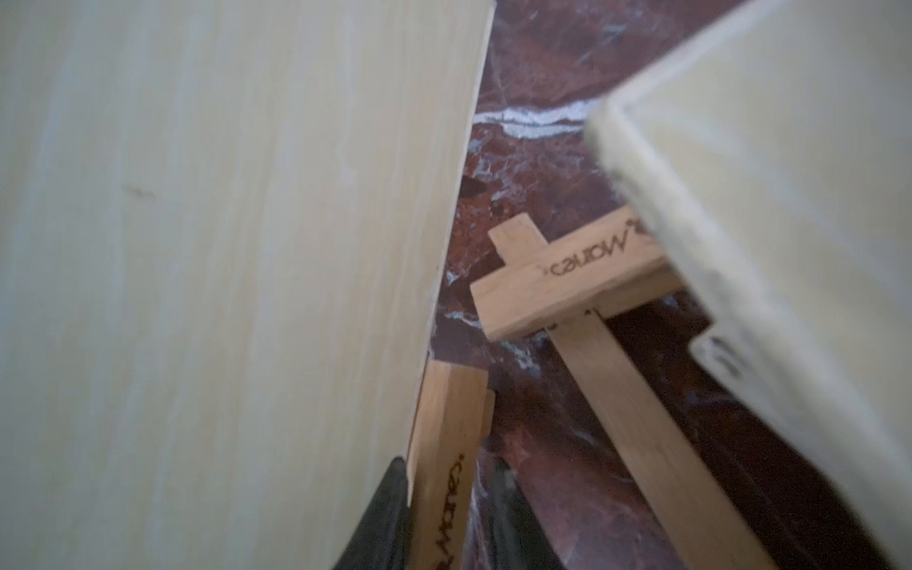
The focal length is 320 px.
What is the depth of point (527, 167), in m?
0.172
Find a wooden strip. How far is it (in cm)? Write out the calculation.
Location: (710, 535)
Edges: (630, 471), (682, 434)
Span in pixels = sqrt((682 - 630)^2 + (471 - 434)^2) = 64 px
Physical span ≈ 1.8 cm
Distance = focal length * physical span / span in pixels = 320 * 1.8 / 64 = 9.0 cm
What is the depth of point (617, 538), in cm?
11.4
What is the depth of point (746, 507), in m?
0.102
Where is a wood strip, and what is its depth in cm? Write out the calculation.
Location: (438, 533)
Edges: (407, 461), (473, 472)
Span in pixels = sqrt((473 - 407)^2 + (472 - 461)^2) = 67 px
Physical span ≈ 1.9 cm
Distance = focal length * physical span / span in pixels = 320 * 1.9 / 67 = 9.1 cm
